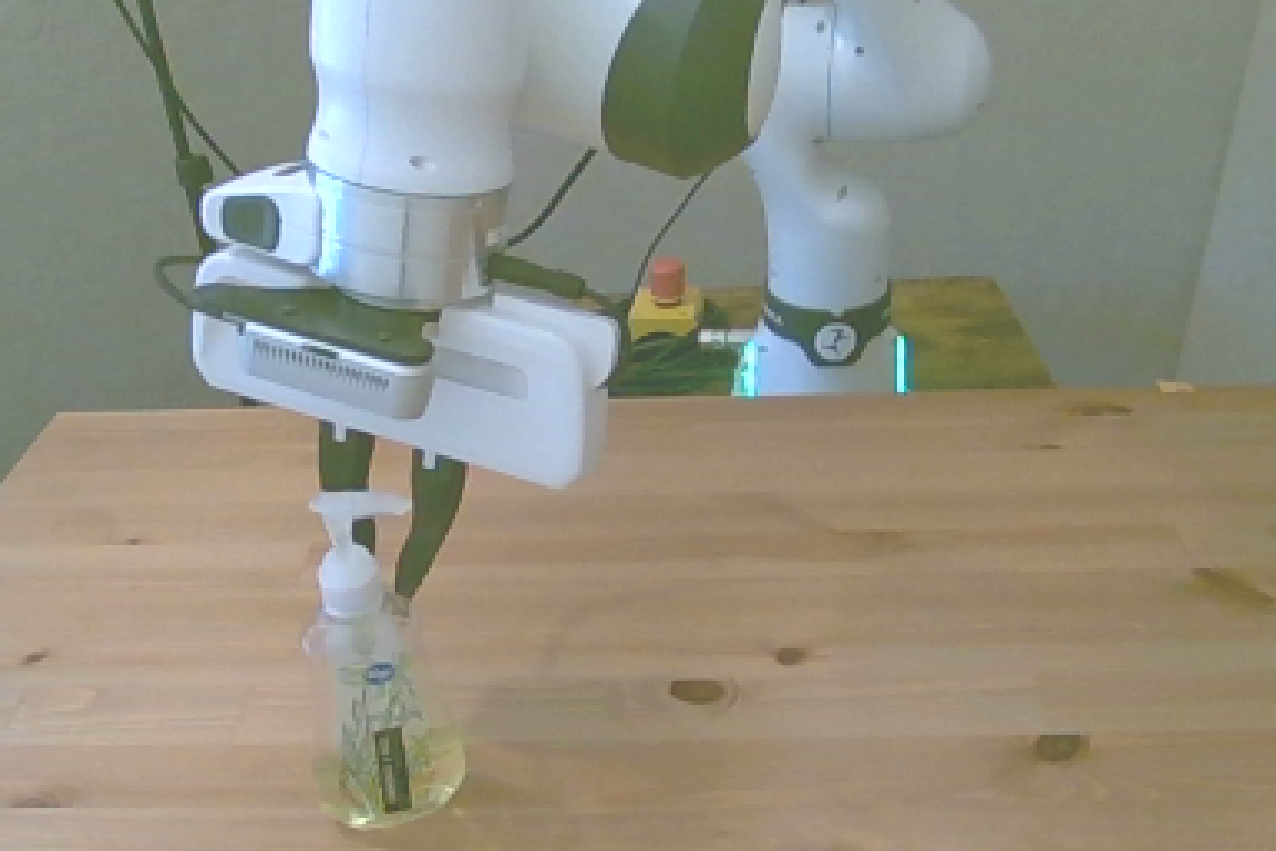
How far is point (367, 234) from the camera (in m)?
0.528
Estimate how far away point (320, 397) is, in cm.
60.1
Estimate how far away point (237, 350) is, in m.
0.606
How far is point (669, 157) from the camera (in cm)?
56.6
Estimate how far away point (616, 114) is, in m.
0.560
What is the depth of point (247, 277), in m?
0.584
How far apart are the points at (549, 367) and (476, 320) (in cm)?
3.7
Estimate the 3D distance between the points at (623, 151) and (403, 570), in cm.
22.5
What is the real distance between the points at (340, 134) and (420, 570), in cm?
21.4
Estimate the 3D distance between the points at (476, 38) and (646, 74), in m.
0.078
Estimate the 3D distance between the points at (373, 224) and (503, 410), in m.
0.098
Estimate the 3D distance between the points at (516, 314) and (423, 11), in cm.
12.7
